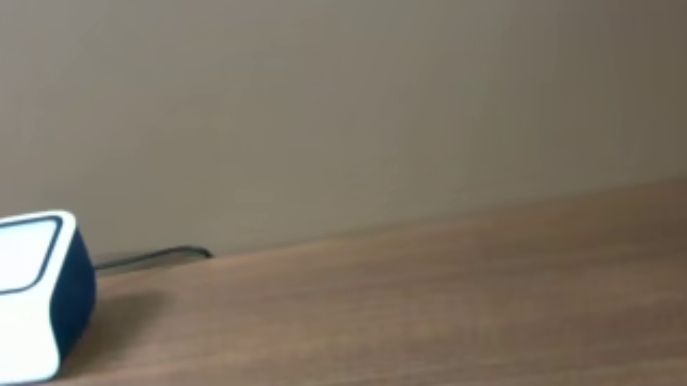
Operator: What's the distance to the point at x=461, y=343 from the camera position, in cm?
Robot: 44.4cm
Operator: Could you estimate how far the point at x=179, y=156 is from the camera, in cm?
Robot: 60.8cm
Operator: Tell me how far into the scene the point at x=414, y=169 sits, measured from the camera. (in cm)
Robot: 61.8cm
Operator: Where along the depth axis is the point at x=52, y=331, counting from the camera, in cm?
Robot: 47.6cm
